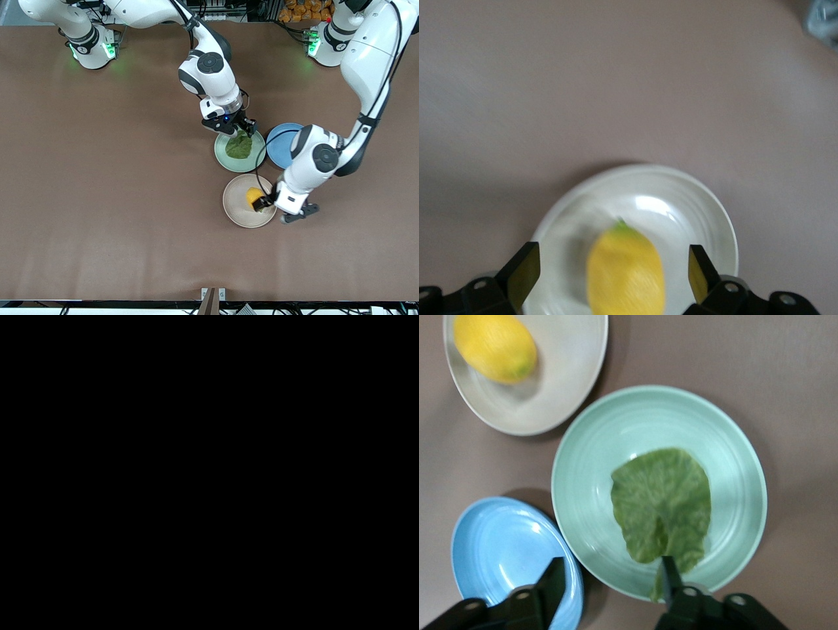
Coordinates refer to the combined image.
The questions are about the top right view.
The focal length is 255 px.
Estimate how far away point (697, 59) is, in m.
0.26
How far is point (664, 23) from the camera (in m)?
0.24
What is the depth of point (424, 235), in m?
0.20
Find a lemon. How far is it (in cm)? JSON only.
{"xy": [625, 276], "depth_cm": 19.1}
